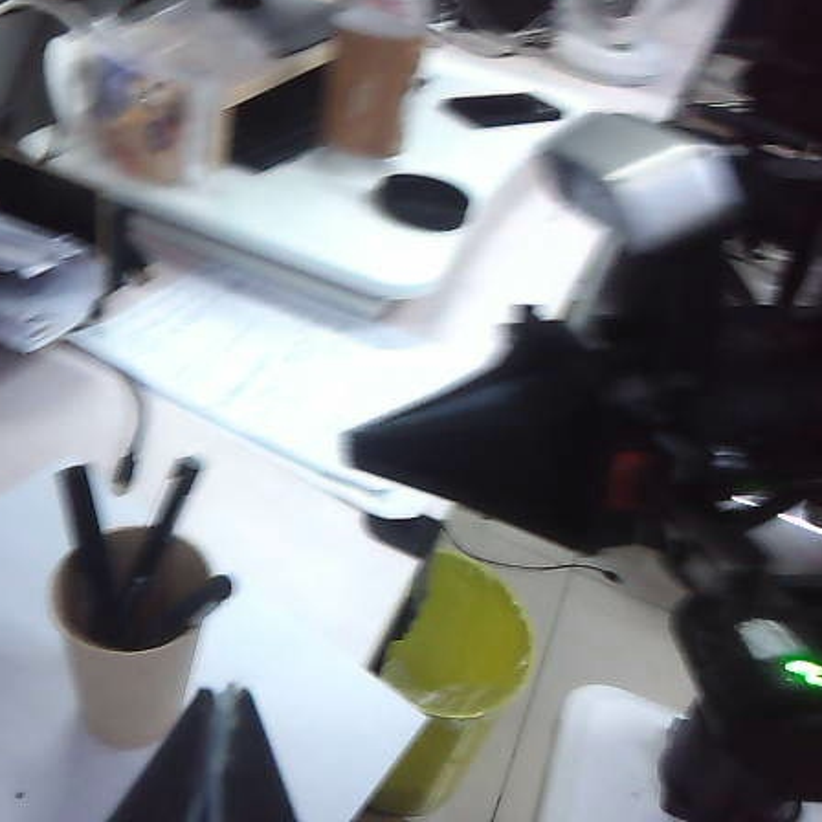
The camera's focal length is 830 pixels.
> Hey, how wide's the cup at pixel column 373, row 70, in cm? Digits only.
8.3
